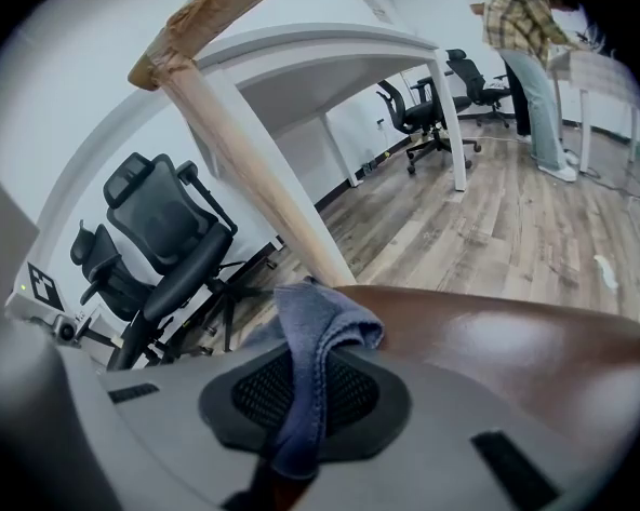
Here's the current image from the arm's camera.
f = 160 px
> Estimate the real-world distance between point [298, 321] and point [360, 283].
0.612m
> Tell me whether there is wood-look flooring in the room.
Yes, the floor has a wood-look plank surface.
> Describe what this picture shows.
A wide-angle view of a white-walled room shows a blue-grey cloth near the camera, black office chairs, white tables, and people standing in the background.
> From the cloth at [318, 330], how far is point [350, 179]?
1.543m
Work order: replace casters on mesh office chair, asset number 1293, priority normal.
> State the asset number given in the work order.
The asset number is 1293.
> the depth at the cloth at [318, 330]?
0.089m
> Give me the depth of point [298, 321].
0.092m
